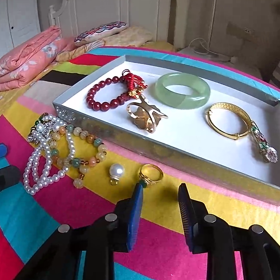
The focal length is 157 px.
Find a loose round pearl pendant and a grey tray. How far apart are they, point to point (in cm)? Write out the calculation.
Loose round pearl pendant: pixel (116, 172), depth ≈ 13.0 cm
Grey tray: pixel (184, 162), depth ≈ 12.8 cm
Difference across the image ≈ 5.8 cm
Depth difference = 13.0 - 12.8 = 0.2 cm
Straight-line distance = sqrt(difference across the image^2 + depth difference^2) = sqrt(5.8^2 + 0.2^2) = 5.8 cm
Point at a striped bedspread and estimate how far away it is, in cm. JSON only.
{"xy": [273, 231], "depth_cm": 10.5}
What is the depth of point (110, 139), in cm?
15.2
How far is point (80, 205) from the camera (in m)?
0.119
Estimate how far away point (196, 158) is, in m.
0.117
